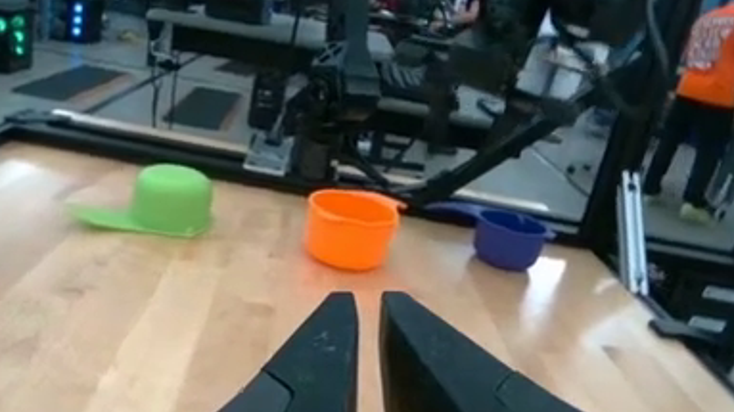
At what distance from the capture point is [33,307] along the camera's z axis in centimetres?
40.1

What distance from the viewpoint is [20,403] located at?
0.314 metres

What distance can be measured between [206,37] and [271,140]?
15.24 inches

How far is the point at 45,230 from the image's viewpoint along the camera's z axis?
0.513 meters

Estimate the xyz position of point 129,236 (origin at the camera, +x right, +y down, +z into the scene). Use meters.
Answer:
(-0.214, 0.027, 0.539)

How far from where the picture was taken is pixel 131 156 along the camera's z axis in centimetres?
72.6

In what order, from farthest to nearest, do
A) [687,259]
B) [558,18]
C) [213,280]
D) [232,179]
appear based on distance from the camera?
[687,259], [232,179], [558,18], [213,280]

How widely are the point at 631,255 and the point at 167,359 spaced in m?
0.540

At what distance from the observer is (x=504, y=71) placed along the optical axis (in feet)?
1.849

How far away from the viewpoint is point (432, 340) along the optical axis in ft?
0.284

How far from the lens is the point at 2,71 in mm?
4382

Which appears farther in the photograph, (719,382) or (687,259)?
(687,259)

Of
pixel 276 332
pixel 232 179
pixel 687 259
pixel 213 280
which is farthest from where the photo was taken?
pixel 687 259

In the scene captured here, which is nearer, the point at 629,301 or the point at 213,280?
the point at 213,280

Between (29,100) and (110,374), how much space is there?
13.112 ft

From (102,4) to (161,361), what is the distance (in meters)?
5.634

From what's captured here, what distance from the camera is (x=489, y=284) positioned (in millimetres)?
625

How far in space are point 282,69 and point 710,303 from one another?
758 millimetres

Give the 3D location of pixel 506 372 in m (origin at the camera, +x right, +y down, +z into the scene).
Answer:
(0.017, 0.020, 0.077)

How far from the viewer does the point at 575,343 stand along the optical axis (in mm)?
543

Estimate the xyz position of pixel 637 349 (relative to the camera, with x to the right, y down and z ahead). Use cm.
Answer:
(23.3, 12.5, 55.8)

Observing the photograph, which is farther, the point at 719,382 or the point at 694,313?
the point at 694,313

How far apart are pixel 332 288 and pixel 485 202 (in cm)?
35.3
